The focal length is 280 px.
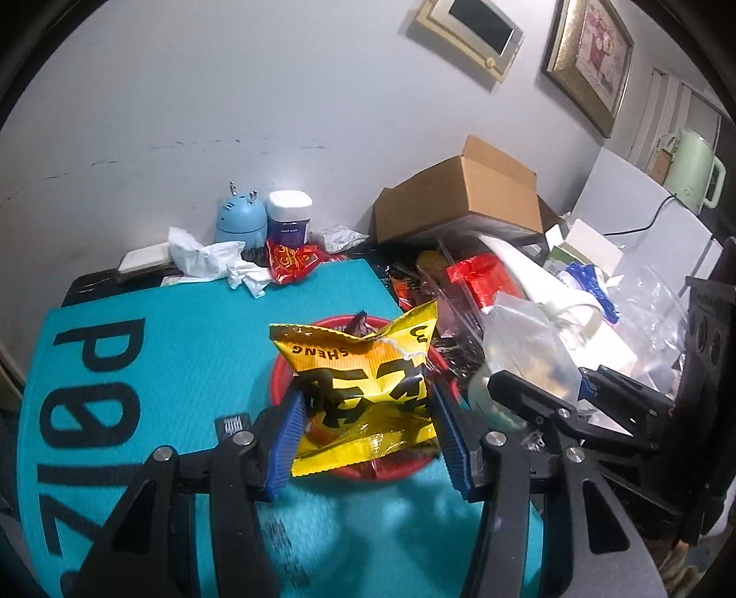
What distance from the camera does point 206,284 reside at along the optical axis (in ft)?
1.194

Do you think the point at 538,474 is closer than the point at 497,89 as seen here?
Yes

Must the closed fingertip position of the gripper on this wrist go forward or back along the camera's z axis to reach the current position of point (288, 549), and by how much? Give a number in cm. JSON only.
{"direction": "forward", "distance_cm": 4.1}

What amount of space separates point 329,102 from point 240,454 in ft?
1.533

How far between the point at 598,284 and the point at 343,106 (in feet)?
1.705

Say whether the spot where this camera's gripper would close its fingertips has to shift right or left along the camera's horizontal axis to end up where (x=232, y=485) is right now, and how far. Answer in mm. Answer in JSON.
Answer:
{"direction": "left", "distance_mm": 33}

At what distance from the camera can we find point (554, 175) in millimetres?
664

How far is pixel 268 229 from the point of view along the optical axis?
16.56 inches

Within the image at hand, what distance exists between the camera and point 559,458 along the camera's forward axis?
62mm

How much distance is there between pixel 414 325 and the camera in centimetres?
11.7

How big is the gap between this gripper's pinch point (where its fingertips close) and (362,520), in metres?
0.174

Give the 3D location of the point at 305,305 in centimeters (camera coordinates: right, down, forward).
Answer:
(-8.4, -0.8, 38.4)

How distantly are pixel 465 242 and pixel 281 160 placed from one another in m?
0.337

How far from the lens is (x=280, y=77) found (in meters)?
0.292

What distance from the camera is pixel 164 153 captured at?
0.957ft

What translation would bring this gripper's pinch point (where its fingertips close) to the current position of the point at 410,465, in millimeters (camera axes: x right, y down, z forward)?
(36, 91, 73)

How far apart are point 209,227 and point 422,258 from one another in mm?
378

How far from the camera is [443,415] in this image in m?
0.094

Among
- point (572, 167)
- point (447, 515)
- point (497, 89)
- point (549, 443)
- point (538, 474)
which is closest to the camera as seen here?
point (538, 474)

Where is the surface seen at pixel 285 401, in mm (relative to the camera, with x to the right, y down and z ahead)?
(-29, 33, 96)

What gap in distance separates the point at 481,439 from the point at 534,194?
52.7 cm

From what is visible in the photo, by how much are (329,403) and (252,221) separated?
361 millimetres

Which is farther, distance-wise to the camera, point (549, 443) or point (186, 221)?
point (186, 221)

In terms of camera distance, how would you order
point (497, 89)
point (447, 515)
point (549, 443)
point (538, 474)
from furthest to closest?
point (497, 89) > point (447, 515) > point (549, 443) > point (538, 474)

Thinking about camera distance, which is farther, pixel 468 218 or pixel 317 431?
pixel 468 218

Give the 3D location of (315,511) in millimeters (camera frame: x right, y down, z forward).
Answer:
(-46, 179, 205)

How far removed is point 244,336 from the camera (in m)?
0.324
